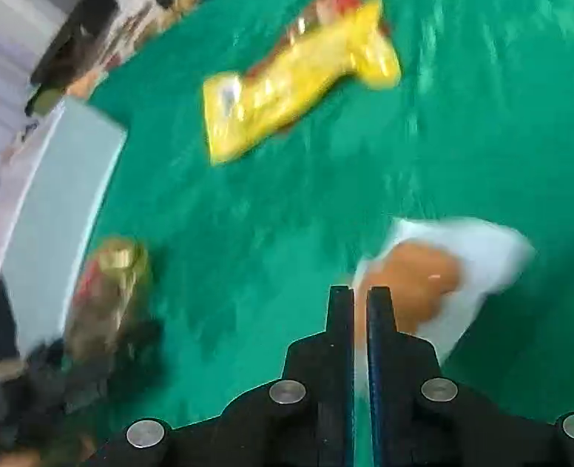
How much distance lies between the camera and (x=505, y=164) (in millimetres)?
192

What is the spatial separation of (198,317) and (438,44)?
239mm

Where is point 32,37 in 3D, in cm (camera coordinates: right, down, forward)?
(-120.7, -84.4, 173.7)

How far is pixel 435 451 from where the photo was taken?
0.224 feet

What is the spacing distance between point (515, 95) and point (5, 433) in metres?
0.377

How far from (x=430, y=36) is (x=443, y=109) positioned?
0.063 metres

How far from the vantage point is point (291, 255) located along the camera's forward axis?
10.63 inches

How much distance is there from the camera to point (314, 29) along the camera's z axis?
0.317 metres

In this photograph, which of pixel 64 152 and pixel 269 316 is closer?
pixel 269 316

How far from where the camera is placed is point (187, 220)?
37.4 centimetres

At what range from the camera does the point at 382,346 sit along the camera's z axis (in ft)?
0.309

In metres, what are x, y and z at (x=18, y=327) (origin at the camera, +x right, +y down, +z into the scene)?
(-0.305, 0.112, 0.447)

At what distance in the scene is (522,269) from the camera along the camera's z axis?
16.9 centimetres

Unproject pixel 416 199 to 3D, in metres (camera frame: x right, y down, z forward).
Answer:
(0.064, -0.017, 0.221)

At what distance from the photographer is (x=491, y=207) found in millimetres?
190

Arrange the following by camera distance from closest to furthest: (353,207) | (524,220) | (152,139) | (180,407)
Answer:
1. (524,220)
2. (353,207)
3. (180,407)
4. (152,139)

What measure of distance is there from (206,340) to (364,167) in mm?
152

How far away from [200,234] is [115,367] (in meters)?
0.121

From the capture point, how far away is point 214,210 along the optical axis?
351 mm

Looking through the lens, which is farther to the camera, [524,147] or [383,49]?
[383,49]

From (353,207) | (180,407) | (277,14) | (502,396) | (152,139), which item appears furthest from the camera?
(152,139)

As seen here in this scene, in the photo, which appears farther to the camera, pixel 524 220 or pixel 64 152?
pixel 64 152

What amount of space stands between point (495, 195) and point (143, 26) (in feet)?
4.111
